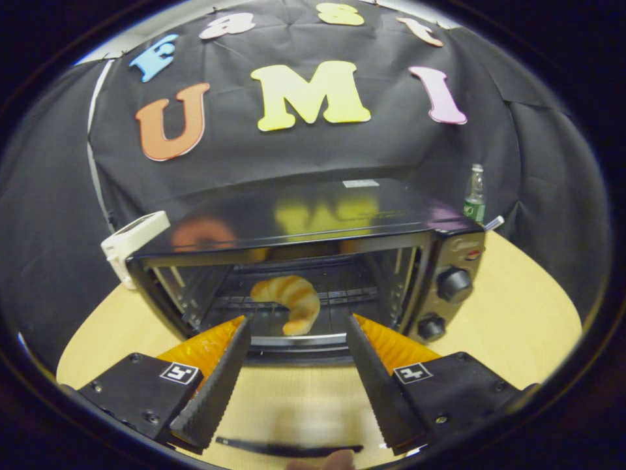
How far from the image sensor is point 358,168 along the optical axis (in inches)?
23.12

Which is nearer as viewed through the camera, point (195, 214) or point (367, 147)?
point (195, 214)

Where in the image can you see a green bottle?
[473,195]

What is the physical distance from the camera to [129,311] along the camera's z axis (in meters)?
0.30

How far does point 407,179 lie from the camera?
59.7 centimetres

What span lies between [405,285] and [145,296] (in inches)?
10.90

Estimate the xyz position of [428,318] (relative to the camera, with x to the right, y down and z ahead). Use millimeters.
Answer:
(126, 99, 183)

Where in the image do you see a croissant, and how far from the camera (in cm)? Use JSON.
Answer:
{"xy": [291, 299], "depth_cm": 26.2}

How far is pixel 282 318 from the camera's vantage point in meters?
0.26

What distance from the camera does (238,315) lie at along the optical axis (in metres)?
0.27

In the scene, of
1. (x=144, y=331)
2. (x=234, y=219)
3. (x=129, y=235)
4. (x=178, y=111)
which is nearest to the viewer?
(x=234, y=219)

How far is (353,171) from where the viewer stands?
590 millimetres

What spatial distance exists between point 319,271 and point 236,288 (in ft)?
0.47

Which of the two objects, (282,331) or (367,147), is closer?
(282,331)

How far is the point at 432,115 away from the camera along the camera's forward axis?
499mm

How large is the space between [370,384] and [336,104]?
0.71 meters

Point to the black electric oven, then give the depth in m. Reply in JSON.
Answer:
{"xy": [335, 216], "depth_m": 0.185}

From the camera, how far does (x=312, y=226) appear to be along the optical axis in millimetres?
168

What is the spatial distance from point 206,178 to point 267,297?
0.51 meters

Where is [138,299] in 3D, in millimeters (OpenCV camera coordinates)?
(-419, 177, 346)
